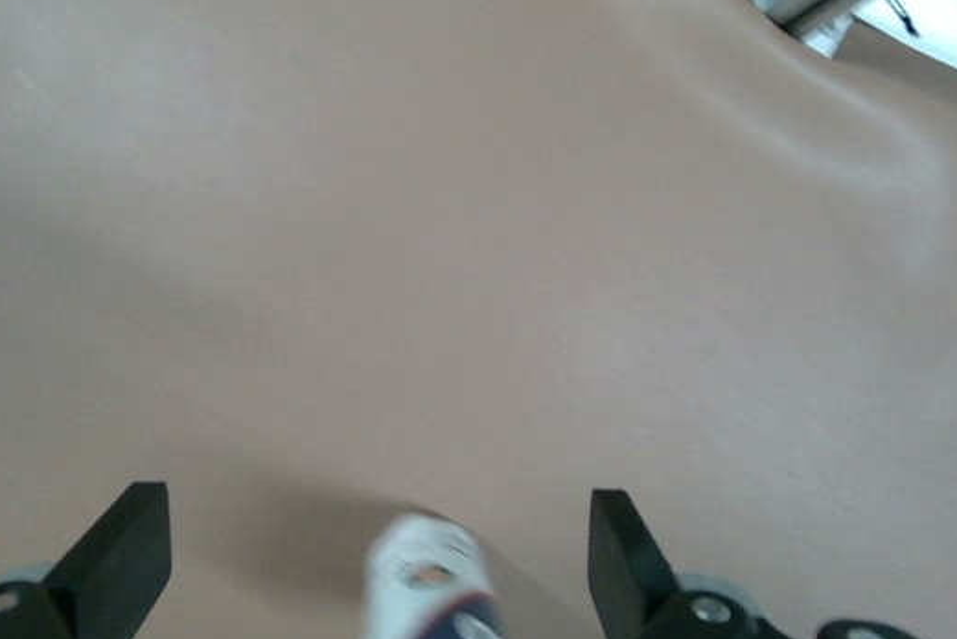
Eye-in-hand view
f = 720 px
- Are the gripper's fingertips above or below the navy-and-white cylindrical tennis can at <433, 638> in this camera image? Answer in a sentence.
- In the camera image, the gripper's fingertips are above the navy-and-white cylindrical tennis can at <433, 638>.
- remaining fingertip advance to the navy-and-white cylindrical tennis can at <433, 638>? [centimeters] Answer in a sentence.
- Along where the gripper points, the separation between its tips and the navy-and-white cylindrical tennis can at <433, 638> is 16.4 centimeters.
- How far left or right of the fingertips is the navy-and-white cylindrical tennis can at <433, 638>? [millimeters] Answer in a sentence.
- To be in line with the navy-and-white cylindrical tennis can at <433, 638>, the fingertips should slide 14 millimeters right.
